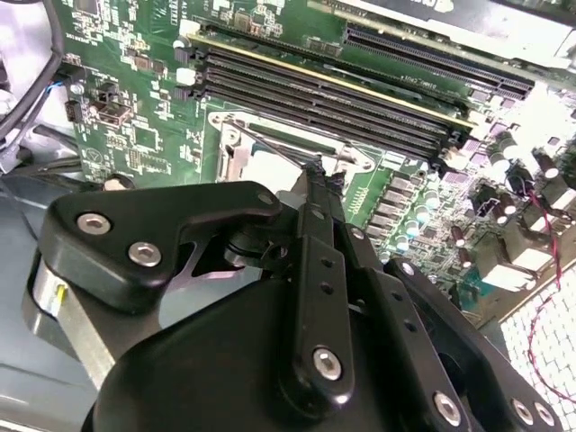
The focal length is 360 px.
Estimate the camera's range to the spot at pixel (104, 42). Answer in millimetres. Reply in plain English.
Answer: Relative to the camera, the spot at pixel (104, 42) sits at a depth of 194mm.
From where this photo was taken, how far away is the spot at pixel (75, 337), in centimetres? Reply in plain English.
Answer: Along the camera's viewing axis, the spot at pixel (75, 337) is 7.1cm out.
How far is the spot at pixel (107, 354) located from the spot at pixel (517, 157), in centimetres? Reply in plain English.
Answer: From the spot at pixel (107, 354) to the spot at pixel (517, 157) it is 21.1cm.
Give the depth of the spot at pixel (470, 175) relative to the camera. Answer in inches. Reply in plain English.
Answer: Along the camera's viewing axis, the spot at pixel (470, 175) is 8.1in out.
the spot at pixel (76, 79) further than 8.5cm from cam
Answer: yes
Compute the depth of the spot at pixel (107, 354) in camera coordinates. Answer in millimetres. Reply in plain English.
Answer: The range from the camera to the spot at pixel (107, 354) is 63mm.
